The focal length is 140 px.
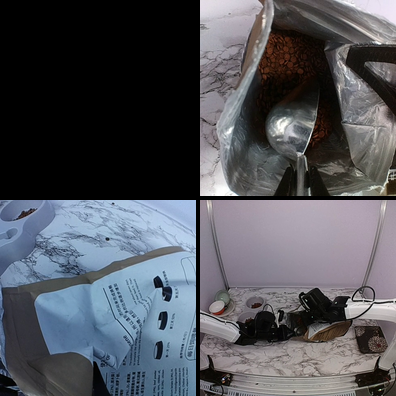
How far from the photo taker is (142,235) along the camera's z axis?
32.3 cm

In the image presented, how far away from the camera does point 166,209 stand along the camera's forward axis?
0.369 metres

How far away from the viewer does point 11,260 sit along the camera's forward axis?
265 millimetres

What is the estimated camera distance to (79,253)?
0.290m

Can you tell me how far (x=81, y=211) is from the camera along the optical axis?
337mm

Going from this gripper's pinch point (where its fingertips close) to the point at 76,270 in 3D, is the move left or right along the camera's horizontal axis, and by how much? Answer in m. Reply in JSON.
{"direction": "left", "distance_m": 0.037}

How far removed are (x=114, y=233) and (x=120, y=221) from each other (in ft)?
0.167

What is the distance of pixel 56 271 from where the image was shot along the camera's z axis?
10.73 inches

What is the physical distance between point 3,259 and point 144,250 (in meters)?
0.318

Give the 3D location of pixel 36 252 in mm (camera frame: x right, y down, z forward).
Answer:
(-138, -103, 285)

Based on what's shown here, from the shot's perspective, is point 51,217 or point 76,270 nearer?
point 76,270

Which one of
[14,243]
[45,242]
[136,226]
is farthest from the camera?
[136,226]

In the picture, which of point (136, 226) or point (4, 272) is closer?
point (4, 272)

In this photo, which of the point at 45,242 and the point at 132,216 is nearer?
the point at 45,242

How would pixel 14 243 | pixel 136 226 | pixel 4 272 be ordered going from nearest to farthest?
pixel 14 243 < pixel 4 272 < pixel 136 226

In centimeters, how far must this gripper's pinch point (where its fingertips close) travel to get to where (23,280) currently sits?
24.0

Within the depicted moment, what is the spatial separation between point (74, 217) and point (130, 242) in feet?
0.531

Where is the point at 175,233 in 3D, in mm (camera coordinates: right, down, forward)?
(229, -187, 342)

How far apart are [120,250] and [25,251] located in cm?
21.2

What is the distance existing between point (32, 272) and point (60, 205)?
233 mm

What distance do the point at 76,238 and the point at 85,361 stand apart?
0.955ft

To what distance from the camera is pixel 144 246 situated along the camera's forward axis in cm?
31.1

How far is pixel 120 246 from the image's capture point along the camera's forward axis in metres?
0.305

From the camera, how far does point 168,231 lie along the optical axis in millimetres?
341

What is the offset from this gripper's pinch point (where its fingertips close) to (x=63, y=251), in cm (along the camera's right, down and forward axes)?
(-6.8, -15.3, 19.6)

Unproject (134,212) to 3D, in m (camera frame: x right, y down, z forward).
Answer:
(0.112, -0.247, 0.352)
